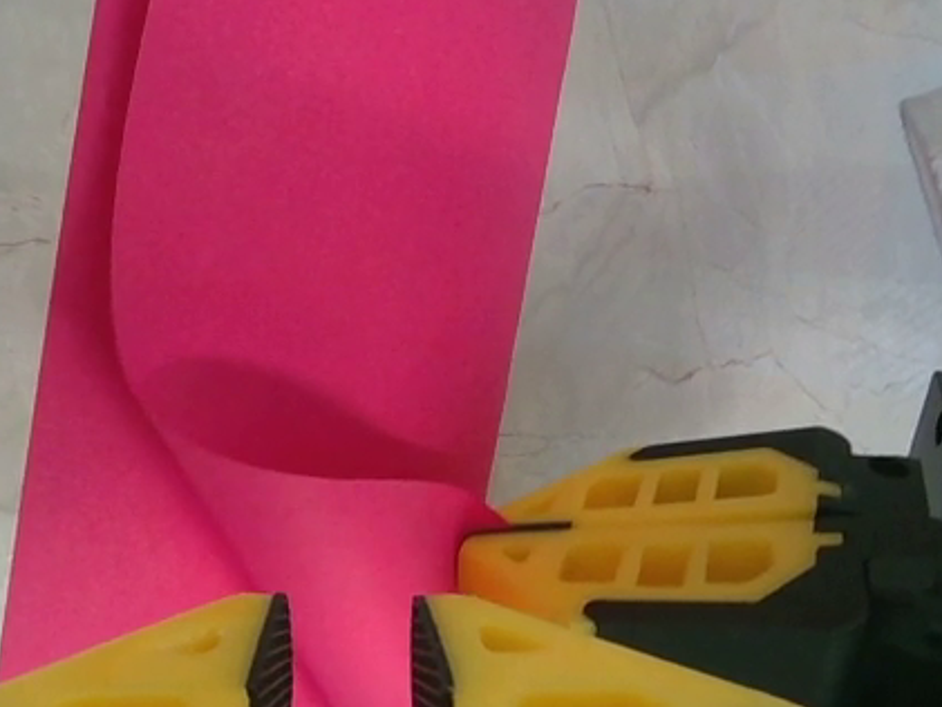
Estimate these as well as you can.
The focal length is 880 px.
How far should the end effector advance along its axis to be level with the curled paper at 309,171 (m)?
0.079
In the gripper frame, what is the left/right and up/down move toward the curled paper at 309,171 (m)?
left by 0.006 and up by 0.027
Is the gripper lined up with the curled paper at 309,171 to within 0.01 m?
Nope
